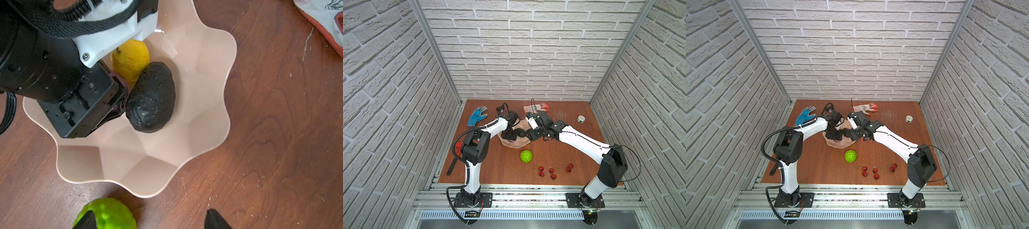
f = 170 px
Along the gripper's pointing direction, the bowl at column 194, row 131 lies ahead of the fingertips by 0.127 meters.
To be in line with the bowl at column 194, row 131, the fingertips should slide 0.056 meters to the right.
